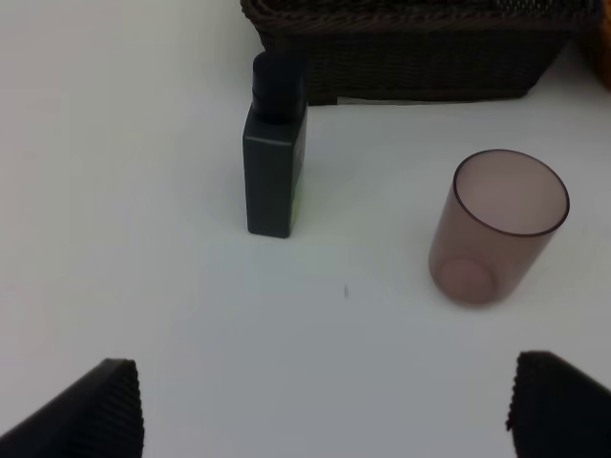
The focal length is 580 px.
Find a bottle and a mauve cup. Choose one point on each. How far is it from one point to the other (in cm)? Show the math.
Bottle: pixel (274, 129), depth ≈ 36.8 cm
Mauve cup: pixel (506, 207), depth ≈ 39.9 cm
Offset in the image plane ≈ 16.4 cm
Depth offset = 39.9 - 36.8 = 3.1 cm
Total distance = sqrt(offset in the image plane^2 + depth offset^2) = sqrt(16.4^2 + 3.1^2) = 16.7 cm
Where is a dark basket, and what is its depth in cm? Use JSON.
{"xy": [372, 50], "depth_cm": 48.6}
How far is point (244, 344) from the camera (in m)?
0.39
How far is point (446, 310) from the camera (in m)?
0.41
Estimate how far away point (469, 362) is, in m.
0.39
